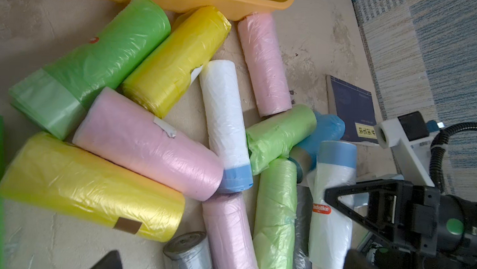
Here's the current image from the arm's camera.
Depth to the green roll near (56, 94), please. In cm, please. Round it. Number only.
17
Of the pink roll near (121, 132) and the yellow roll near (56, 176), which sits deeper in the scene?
pink roll
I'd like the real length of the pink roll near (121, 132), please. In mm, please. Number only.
126
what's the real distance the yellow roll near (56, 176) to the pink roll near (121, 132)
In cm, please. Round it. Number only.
5
